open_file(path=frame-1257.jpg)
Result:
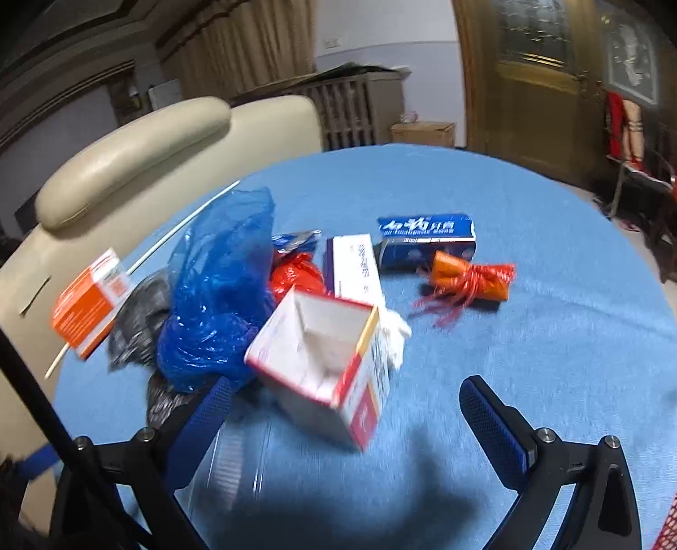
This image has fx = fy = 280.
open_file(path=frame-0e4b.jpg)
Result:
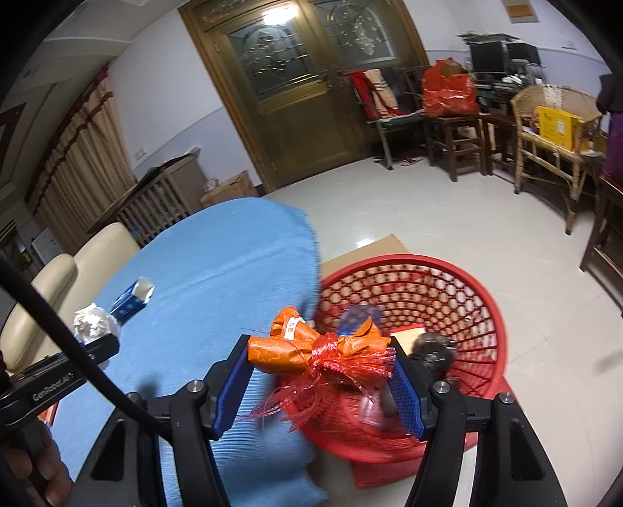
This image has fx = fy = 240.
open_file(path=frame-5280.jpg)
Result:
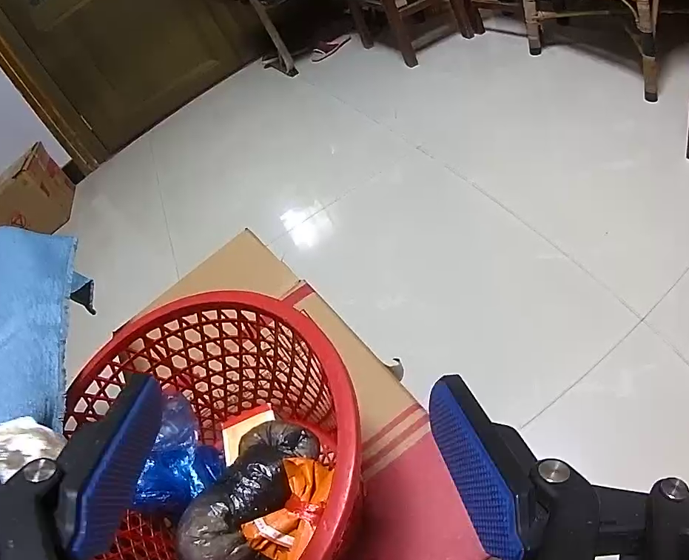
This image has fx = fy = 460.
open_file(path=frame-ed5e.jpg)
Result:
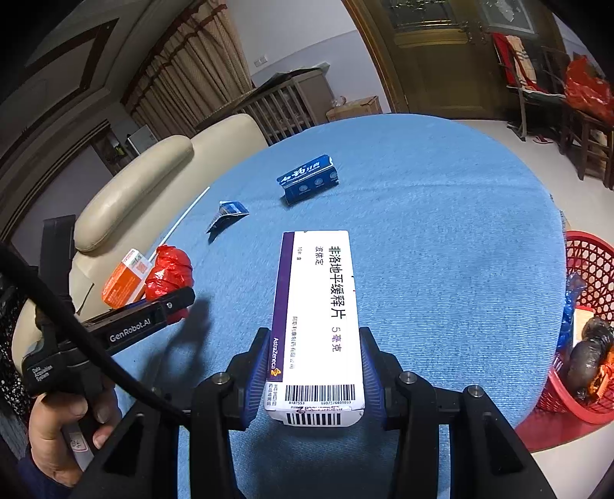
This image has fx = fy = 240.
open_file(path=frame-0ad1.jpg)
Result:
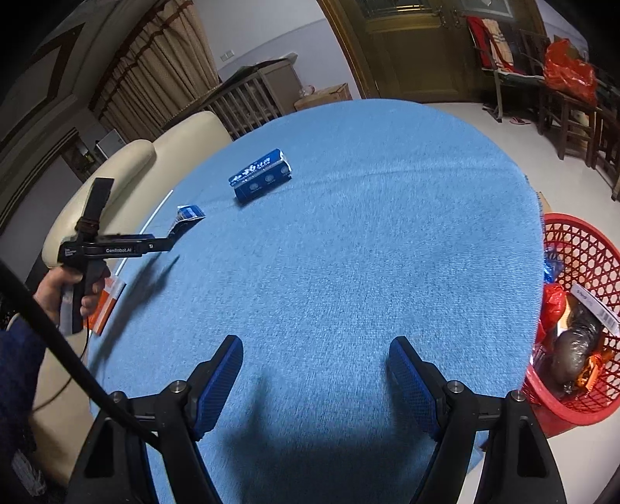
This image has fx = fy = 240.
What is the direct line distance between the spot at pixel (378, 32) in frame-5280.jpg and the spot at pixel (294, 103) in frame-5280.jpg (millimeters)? 619
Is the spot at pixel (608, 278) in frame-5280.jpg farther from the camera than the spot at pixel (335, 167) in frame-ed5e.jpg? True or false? True.
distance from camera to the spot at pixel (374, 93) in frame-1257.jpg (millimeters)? 1643
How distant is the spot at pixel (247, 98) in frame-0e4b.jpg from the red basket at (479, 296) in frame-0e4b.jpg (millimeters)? 2638
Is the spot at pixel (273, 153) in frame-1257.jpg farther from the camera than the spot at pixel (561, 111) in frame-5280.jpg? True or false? False.
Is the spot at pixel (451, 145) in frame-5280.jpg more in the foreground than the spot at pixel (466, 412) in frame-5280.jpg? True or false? False.
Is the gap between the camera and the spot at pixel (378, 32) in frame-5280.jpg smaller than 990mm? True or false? False.
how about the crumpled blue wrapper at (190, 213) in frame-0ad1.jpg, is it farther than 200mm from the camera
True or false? True.
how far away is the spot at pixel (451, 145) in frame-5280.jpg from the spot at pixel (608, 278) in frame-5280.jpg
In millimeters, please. 618
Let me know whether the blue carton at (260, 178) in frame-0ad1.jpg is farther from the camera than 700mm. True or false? False.
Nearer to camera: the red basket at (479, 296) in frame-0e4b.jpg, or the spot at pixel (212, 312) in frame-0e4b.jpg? red basket at (479, 296) in frame-0e4b.jpg
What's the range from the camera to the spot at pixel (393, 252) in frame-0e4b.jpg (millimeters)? 489
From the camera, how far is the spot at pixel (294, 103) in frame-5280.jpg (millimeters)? 1800
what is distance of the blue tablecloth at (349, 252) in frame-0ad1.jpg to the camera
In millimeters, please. 197
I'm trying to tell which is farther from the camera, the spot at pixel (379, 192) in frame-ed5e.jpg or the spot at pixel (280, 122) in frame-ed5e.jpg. spot at pixel (280, 122) in frame-ed5e.jpg
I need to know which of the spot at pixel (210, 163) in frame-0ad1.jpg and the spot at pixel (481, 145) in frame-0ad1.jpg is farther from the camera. spot at pixel (210, 163) in frame-0ad1.jpg
